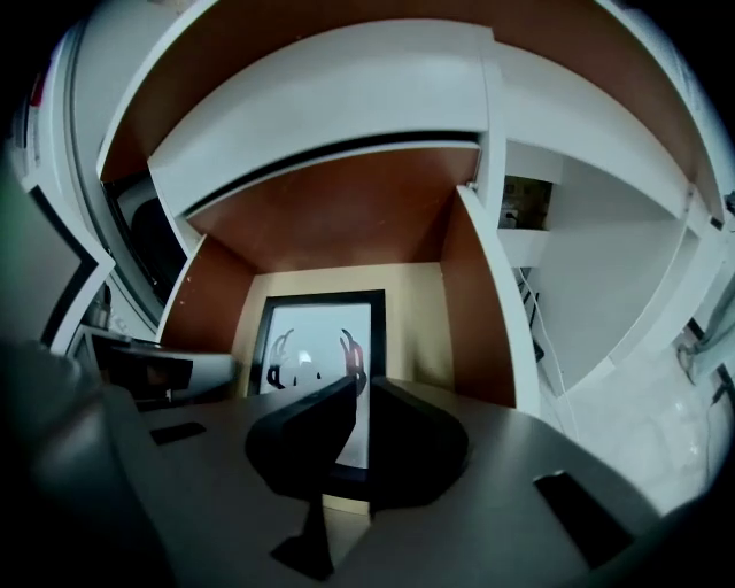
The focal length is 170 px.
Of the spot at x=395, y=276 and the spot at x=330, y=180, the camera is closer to the spot at x=330, y=180.
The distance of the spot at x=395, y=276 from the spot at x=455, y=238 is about 8 cm.
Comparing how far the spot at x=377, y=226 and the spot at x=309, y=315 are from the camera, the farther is the spot at x=309, y=315.
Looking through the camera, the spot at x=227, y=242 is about 18 cm away.
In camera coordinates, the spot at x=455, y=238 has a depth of 13 cm.
